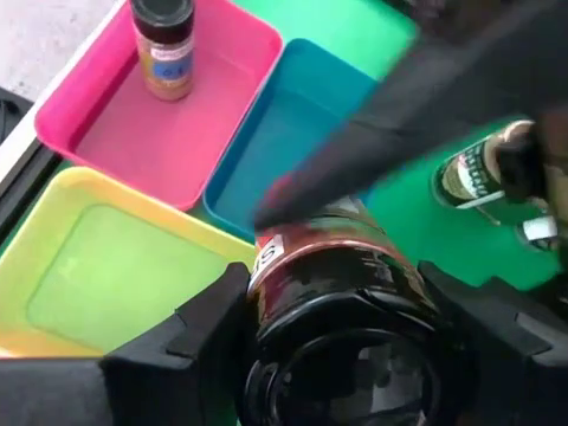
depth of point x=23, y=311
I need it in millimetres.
Roughly 292 mm from the viewpoint.
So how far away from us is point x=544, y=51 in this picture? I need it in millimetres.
69 mm, roughly.
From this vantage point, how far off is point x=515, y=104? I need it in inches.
The camera is 2.9 in from point x=515, y=104.
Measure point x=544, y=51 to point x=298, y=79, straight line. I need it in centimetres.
Straight line: 33.2 cm.
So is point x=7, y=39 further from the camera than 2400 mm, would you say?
Nope
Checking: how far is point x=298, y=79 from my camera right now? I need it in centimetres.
The depth is 38.2 cm.
